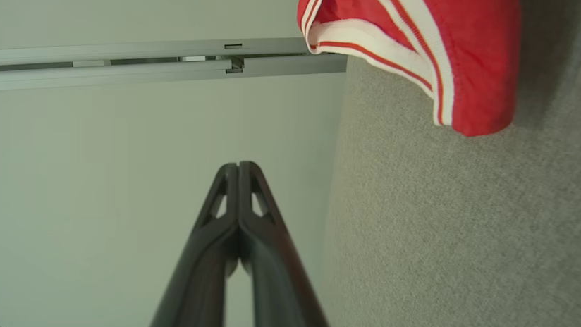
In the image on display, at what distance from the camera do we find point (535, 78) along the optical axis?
0.160 metres

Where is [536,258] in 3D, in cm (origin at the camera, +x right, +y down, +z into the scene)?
(10.5, 4.1, 17.0)

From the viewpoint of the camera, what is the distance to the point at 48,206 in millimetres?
691

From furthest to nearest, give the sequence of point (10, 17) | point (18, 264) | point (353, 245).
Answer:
point (18, 264) → point (10, 17) → point (353, 245)

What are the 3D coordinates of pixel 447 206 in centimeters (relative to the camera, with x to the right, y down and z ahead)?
(8.9, 2.4, 21.8)

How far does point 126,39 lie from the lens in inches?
22.63

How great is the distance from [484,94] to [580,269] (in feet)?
0.251

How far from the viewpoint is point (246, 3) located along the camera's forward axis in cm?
59.4

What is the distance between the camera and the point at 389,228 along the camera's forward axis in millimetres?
275

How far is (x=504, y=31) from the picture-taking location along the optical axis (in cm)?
14.4

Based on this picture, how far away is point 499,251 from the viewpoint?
7.40 inches

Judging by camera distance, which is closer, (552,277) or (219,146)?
(552,277)

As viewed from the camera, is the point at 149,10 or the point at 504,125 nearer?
the point at 504,125

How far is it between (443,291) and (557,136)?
115 millimetres

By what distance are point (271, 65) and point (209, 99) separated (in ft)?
0.446

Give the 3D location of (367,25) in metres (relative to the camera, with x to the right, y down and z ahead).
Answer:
(0.047, -0.085, 0.220)

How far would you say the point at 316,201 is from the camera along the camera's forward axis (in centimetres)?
82.8

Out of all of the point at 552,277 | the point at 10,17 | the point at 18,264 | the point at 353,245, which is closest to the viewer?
the point at 552,277

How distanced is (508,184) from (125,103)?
0.623 metres

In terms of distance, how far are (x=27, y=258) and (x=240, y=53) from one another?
2.286 feet

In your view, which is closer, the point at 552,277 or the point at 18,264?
the point at 552,277

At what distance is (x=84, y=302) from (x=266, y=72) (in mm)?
743

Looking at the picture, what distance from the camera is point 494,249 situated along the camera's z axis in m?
0.190
